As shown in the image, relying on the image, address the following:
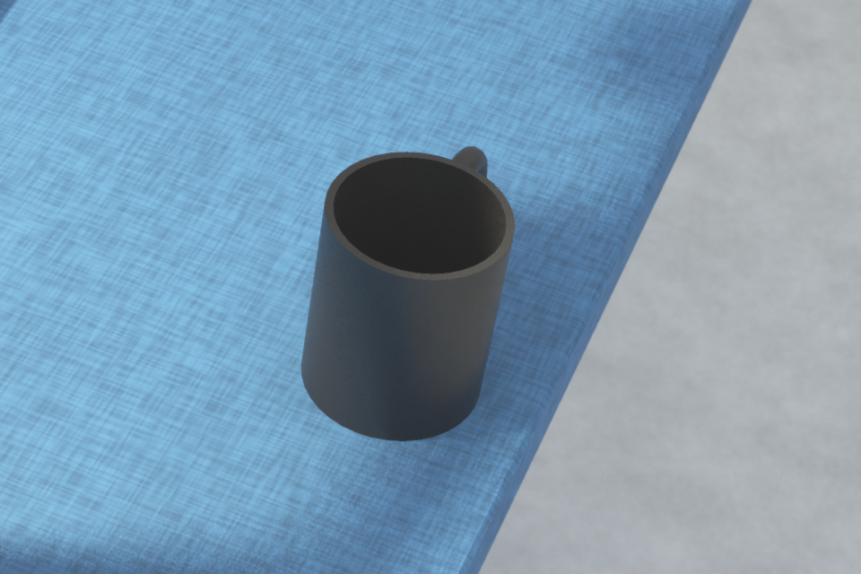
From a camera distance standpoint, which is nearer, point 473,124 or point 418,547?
point 418,547

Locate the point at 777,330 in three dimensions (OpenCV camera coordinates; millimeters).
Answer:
(256, 32, 1886)

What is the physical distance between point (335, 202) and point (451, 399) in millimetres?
80

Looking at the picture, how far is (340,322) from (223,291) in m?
0.084

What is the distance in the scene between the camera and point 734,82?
2.101 metres

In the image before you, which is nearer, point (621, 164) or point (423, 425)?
point (423, 425)

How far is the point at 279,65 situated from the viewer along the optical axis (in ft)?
3.406

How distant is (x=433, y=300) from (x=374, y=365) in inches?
1.46

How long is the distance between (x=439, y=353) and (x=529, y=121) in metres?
0.193

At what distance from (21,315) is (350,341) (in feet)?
0.418

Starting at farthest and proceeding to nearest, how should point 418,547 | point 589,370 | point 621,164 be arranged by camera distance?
point 589,370
point 621,164
point 418,547

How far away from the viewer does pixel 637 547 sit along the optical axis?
1.709 m

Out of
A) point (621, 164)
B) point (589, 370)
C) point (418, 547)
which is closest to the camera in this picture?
point (418, 547)

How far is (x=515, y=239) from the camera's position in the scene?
980mm

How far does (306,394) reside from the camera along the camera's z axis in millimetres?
903

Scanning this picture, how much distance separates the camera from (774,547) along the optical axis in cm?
172.6

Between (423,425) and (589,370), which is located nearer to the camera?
(423,425)

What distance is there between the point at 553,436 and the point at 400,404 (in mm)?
901

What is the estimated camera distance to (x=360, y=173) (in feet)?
2.887

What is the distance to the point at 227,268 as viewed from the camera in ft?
3.101

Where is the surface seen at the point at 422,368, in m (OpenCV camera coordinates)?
(-0.003, 0.028, 0.869)

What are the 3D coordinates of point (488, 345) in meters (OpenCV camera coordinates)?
(0.020, 0.020, 0.890)

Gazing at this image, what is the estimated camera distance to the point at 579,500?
1.733 meters
